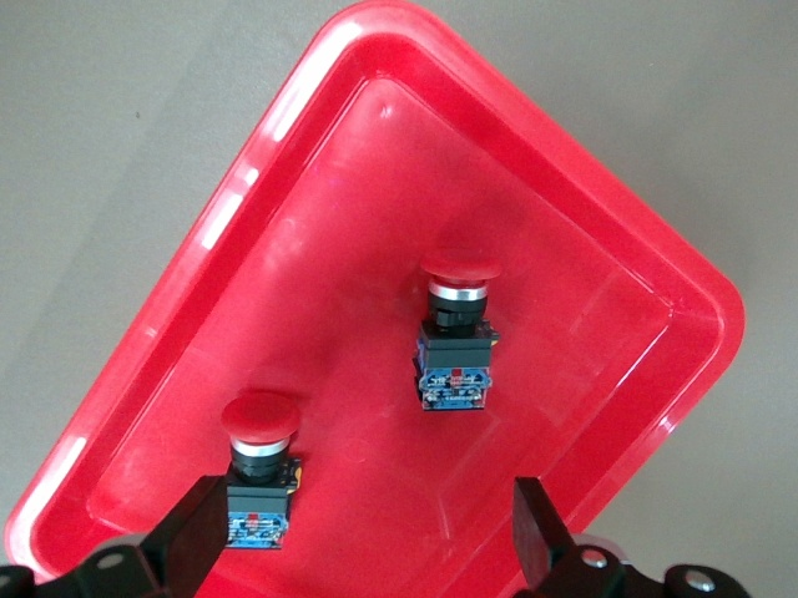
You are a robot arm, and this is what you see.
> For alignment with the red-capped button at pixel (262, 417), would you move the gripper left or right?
left
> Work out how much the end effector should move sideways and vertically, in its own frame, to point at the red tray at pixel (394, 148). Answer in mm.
right: 6 millimetres and up: 130 millimetres
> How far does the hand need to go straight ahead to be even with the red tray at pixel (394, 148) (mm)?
79 millimetres
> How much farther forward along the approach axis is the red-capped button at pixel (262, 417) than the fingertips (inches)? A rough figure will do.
3 inches
